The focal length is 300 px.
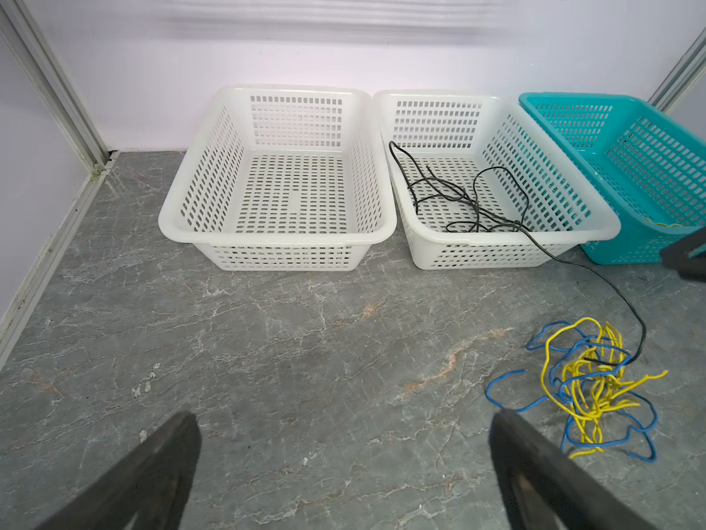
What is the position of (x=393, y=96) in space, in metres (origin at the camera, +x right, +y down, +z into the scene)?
(0.073, -0.284, 0.540)

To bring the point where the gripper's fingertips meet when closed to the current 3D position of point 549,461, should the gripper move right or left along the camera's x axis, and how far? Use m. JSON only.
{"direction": "right", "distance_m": 0.052}

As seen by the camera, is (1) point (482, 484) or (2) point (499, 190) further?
(2) point (499, 190)

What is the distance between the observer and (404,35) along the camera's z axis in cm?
52.4

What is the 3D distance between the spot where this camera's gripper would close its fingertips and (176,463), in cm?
4.7

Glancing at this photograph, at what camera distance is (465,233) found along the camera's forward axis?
339 millimetres

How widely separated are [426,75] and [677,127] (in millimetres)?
440

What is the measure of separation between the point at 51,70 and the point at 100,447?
1.765 feet

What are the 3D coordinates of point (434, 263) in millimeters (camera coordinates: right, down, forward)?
(111, -2, 414)

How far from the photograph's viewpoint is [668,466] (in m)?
0.320

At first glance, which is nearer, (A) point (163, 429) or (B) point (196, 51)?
(A) point (163, 429)

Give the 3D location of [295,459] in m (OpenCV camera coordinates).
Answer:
(-0.056, 0.176, 0.289)

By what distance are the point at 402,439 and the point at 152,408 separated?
0.260 metres

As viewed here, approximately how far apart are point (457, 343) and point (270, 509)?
0.259 meters

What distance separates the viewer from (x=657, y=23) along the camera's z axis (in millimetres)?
585

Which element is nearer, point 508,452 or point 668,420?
point 508,452

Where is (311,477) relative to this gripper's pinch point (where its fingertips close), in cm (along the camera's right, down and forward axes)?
(-3.5, 13.7, 18.8)

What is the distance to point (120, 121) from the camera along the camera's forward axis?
0.537 metres

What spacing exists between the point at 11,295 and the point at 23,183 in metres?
0.156

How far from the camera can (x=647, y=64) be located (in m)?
0.644

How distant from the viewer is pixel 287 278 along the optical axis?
40.9 cm

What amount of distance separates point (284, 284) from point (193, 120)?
15.27 inches

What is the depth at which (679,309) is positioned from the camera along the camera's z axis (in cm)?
44.3

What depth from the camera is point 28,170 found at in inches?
16.47

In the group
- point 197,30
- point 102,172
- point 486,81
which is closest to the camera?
point 197,30

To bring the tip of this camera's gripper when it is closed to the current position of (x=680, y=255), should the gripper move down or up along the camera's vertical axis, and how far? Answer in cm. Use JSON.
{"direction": "up", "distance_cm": 5.7}

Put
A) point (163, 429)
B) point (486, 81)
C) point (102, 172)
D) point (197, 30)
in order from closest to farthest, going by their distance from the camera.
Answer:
1. point (163, 429)
2. point (197, 30)
3. point (102, 172)
4. point (486, 81)
